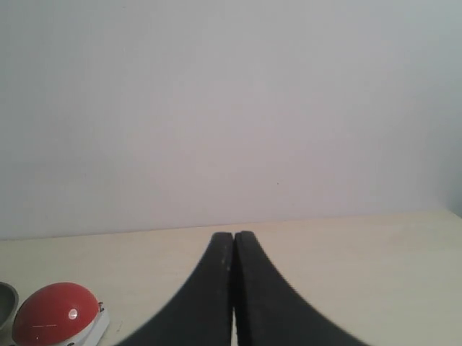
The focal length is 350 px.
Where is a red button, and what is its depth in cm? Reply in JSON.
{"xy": [54, 313], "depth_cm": 35.6}
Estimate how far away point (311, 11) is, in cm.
52.7
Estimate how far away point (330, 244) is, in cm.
58.8
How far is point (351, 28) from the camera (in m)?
0.54
